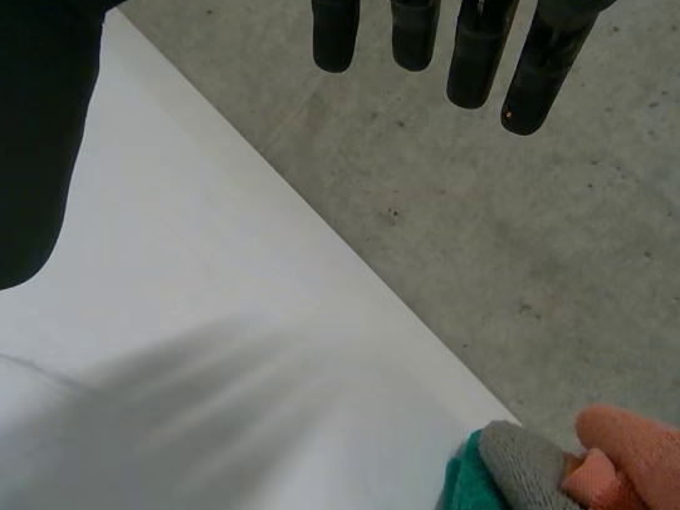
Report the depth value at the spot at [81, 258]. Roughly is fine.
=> about 27 cm
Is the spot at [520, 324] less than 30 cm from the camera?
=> no
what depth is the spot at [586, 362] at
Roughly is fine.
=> about 61 cm
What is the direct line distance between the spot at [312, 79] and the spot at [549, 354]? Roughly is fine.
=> about 48 cm
